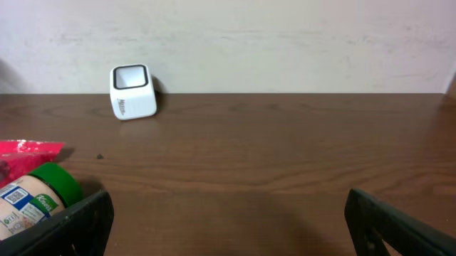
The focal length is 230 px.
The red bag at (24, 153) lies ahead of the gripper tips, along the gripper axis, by 22 cm.
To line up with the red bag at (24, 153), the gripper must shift left.
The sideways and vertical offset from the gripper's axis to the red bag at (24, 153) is 30 cm left and 11 cm down.
